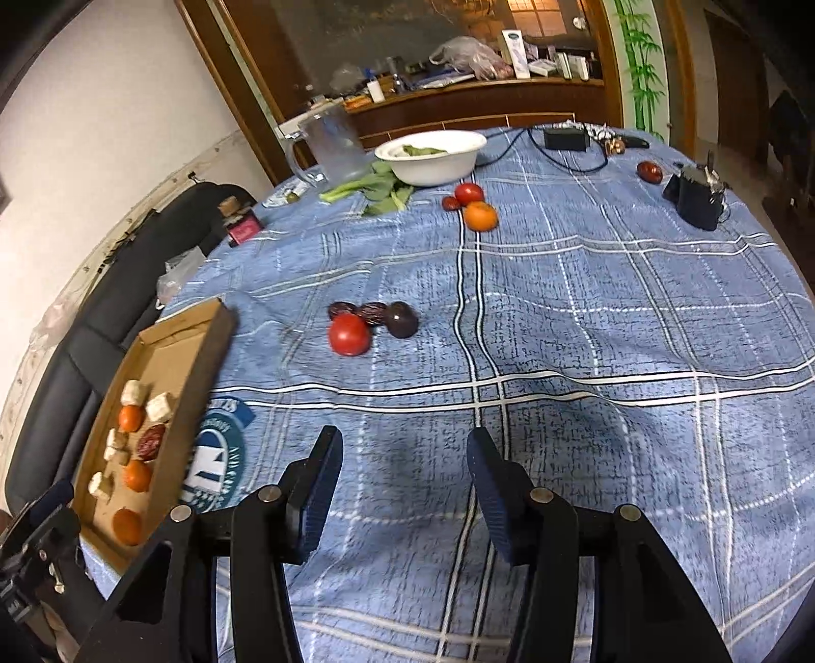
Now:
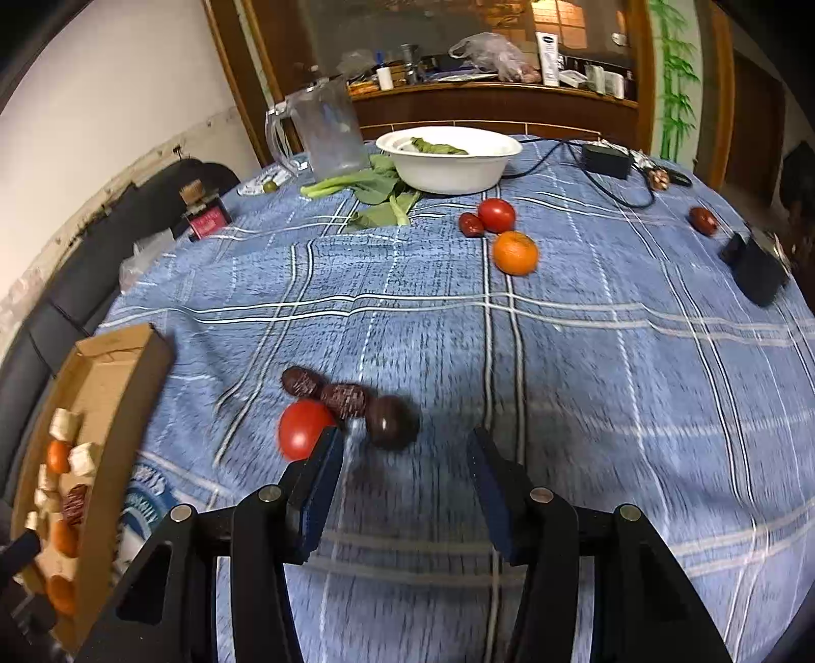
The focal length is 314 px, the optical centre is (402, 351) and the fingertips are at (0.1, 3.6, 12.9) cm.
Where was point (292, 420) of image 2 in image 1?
[337, 328]
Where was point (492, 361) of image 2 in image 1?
[462, 277]
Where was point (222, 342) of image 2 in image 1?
[277, 305]
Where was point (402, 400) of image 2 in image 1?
[406, 304]
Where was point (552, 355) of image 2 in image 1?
[504, 271]
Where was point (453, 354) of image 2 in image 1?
[438, 279]
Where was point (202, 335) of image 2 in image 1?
[261, 303]
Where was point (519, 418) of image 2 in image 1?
[479, 302]
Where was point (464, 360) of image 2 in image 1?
[445, 281]
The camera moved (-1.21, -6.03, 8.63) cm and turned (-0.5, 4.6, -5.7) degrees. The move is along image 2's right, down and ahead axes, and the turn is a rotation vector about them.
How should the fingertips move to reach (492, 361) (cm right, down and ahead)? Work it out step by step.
Same point in image 1: (462, 277)
Lens distortion: small
Without the rotation = (462, 277) rotated by (0.5, -4.6, 5.7) degrees = (443, 280)
Parallax in y = 280 - 361 = -81 px
Pixels from centre = 280 - 351 = -71 px
Depth = (focal length × move down - pixels from centre × move ahead) / parallax = (314 × (-6.03) - (-71) × 8.63) / (-81) = (-1893.42 - (-612.73)) / (-81) = -1280.69 / (-81) = 15.8 cm
Right of the camera ≈ 4.7 cm
Down from the camera ≈ 0.5 cm
From the fingertips = (right, down, depth) - fingertips = (4.7, 0.5, 15.8) - (0.1, 3.6, 12.9) = (4.6, -3.1, 2.9) cm
Would closing now pinch that exact spot? no
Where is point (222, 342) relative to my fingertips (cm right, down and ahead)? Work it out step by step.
Same point in image 1: (277, 305)
Lens distortion: too large to triangulate
Depth ≈ 22.1 cm
Right of the camera ≈ -14.4 cm
Down from the camera ≈ -0.7 cm
From the fingertips = (right, down, depth) - fingertips = (-14.4, -0.7, 22.1) - (0.1, 3.6, 12.9) = (-14.5, -4.3, 9.2) cm
Would closing now pinch that exact spot? no
